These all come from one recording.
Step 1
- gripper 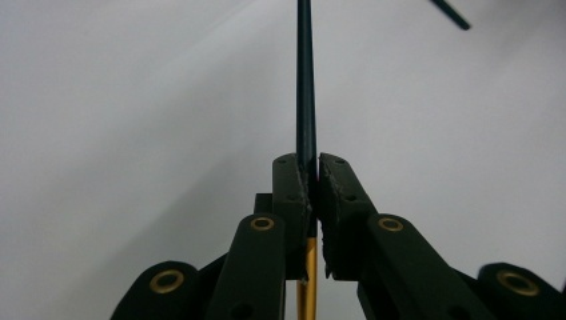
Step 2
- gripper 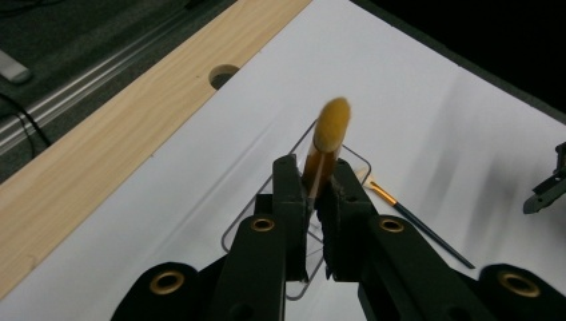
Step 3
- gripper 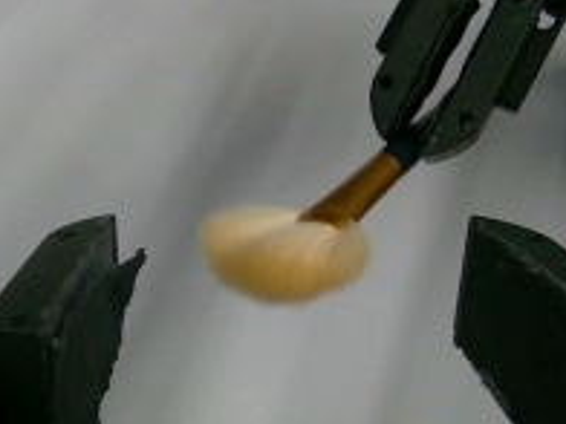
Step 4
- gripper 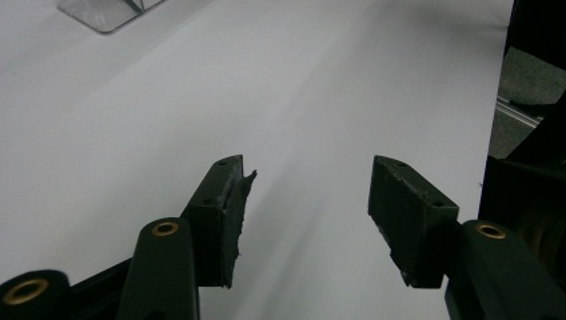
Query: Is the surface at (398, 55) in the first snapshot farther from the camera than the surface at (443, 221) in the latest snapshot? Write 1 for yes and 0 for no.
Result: 1
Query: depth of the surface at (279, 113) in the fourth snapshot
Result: About 8.8 inches
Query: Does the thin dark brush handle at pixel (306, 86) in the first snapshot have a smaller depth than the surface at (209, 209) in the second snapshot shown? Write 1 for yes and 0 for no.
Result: 1
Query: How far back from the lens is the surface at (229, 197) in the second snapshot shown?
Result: About 11.8 inches
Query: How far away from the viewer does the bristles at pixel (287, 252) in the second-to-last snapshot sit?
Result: About 3.8 inches
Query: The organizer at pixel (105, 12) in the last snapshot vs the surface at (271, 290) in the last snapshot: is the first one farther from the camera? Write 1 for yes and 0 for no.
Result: 1
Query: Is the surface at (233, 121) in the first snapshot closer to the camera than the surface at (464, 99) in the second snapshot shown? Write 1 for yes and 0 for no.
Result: 1
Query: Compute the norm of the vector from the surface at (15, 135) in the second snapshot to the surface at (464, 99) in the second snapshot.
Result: About 51.8 inches
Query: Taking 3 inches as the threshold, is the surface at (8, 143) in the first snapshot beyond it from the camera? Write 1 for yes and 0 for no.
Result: 1
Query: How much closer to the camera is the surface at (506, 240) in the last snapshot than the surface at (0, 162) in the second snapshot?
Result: 35.5 inches
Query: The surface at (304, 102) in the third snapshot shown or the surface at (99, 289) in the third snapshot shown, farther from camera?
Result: The surface at (304, 102) in the third snapshot shown
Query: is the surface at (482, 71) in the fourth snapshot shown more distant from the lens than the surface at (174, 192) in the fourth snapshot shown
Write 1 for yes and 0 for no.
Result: 1
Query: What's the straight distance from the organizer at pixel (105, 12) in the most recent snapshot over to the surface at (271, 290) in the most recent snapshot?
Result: About 10.2 inches
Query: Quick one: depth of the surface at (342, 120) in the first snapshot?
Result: About 7.6 inches
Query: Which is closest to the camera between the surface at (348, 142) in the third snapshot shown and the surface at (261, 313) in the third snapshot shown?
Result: The surface at (261, 313) in the third snapshot shown
